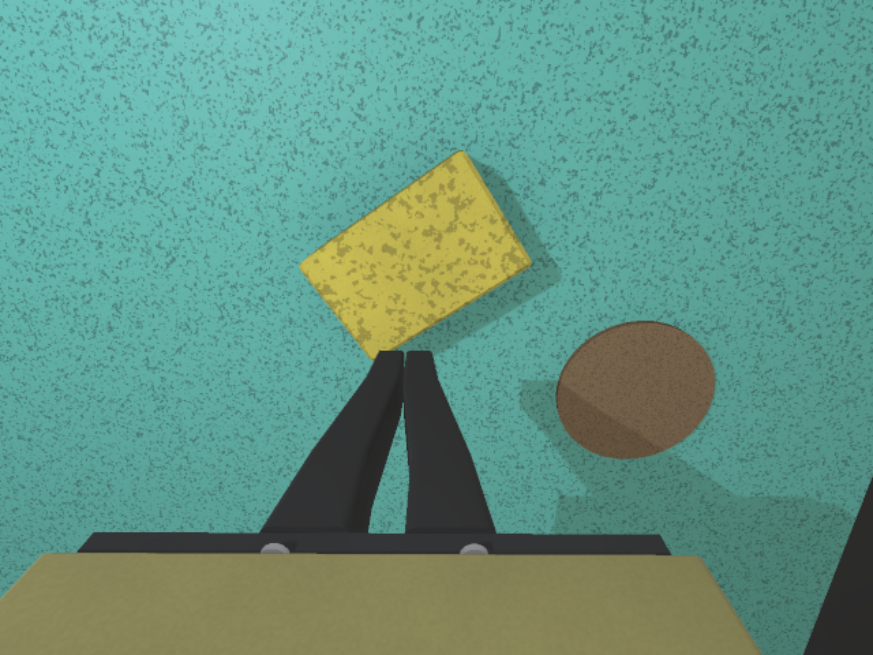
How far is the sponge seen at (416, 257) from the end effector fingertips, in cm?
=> I estimate 7.0 cm.
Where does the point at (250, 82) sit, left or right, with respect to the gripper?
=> Pretty sure it's left.
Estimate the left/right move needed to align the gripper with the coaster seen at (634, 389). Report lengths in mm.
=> About 125 mm right, I think.
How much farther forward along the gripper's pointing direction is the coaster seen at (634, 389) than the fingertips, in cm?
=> The coaster seen at (634, 389) is 9.1 cm ahead.
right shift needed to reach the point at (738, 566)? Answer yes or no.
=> Yes
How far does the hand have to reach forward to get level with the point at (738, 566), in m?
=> About 0.092 m.
